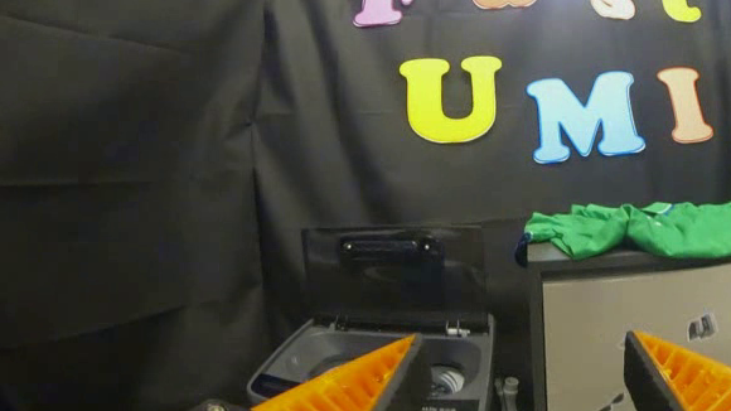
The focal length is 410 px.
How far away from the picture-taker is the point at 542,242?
1.663 feet

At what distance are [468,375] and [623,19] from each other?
52.19 inches

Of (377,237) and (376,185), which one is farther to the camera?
(376,185)

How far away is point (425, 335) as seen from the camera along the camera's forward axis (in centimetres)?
71.2

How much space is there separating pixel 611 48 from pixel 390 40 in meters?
0.737

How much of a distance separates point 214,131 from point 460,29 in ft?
2.781

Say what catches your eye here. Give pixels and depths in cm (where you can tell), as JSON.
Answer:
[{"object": "pale cabinet", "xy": [592, 362], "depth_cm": 43.5}, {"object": "green garment", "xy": [669, 227]}]

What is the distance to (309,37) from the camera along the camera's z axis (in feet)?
4.090

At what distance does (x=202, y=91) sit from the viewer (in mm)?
1062

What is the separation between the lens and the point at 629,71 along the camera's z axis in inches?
41.15

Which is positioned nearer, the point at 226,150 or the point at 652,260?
the point at 652,260

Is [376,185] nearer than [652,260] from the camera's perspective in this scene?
No

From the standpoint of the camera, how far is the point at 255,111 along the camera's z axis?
1217mm

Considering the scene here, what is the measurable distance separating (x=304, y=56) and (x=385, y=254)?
0.815 m

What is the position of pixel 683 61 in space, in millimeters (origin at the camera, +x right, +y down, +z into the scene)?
(1010, -556, 980)

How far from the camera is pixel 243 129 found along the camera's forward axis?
1.182 metres

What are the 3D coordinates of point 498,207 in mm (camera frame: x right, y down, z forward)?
(385, 8, 1161)

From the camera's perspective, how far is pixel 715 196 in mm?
947
